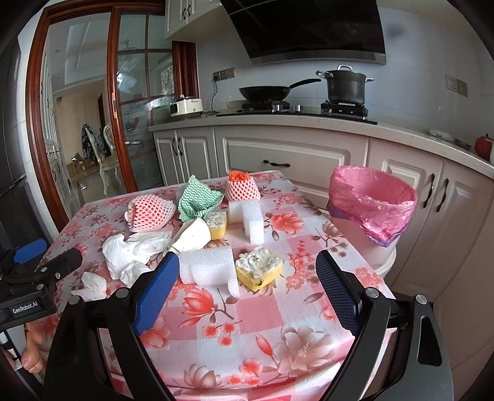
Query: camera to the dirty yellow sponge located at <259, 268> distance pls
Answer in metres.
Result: 0.270 metres
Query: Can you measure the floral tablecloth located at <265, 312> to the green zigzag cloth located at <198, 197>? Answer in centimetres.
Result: 30.8 centimetres
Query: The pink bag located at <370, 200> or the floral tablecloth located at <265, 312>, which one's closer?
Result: the floral tablecloth
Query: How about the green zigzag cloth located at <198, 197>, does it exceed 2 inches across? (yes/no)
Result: yes
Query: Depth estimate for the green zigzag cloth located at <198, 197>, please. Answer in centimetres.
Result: 44.8 centimetres
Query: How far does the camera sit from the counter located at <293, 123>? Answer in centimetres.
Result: 65.3 centimetres
